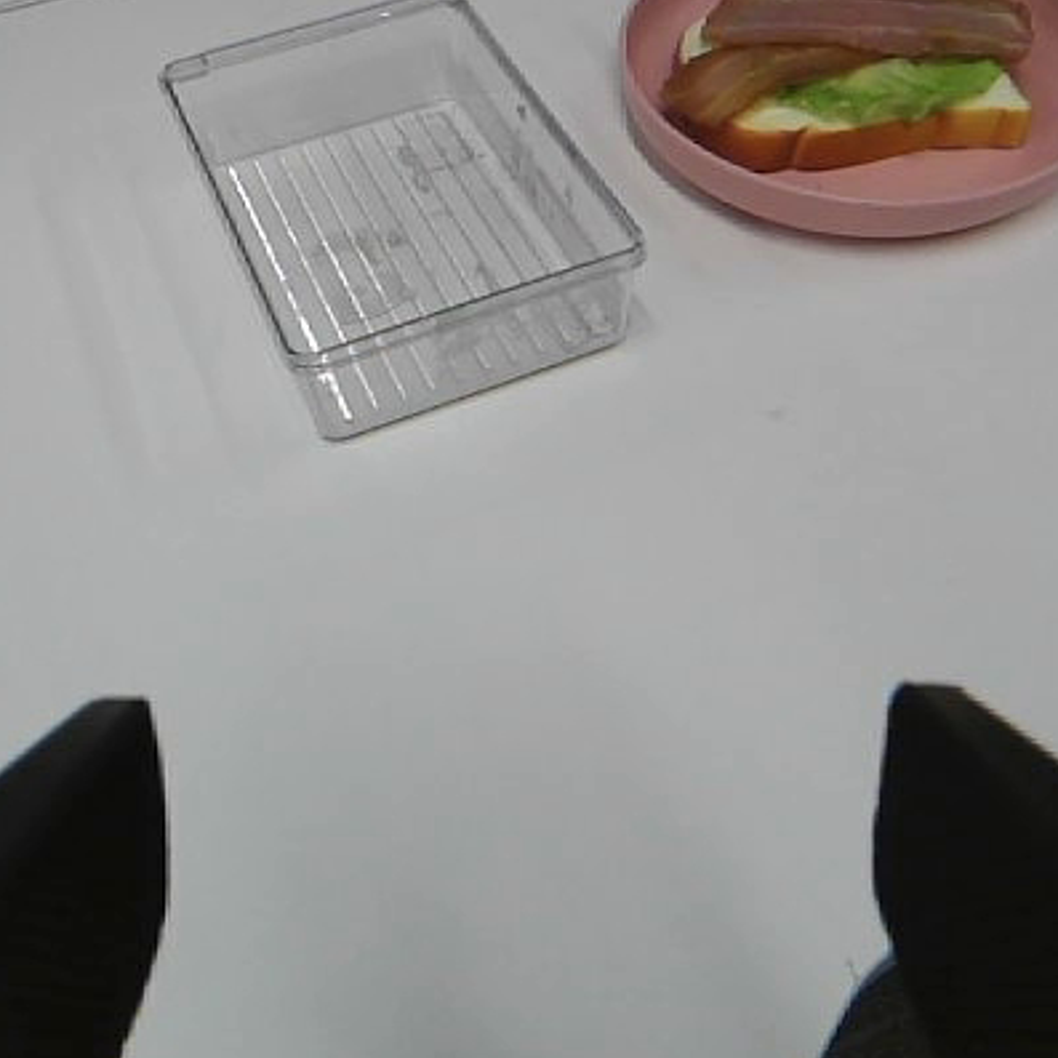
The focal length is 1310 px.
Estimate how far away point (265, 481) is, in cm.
46.1
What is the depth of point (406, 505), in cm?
45.1
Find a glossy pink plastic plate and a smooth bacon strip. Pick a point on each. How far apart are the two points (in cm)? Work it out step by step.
Glossy pink plastic plate: pixel (942, 190), depth ≈ 54.0 cm
Smooth bacon strip: pixel (878, 17), depth ≈ 54.7 cm
Gap across the image ≈ 7.7 cm
Depth gap = 54.7 - 54.0 = 0.7 cm
Straight-line distance = sqrt(gap across the image^2 + depth gap^2) = sqrt(7.7^2 + 0.7^2) = 7.7 cm
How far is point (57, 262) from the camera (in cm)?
53.9
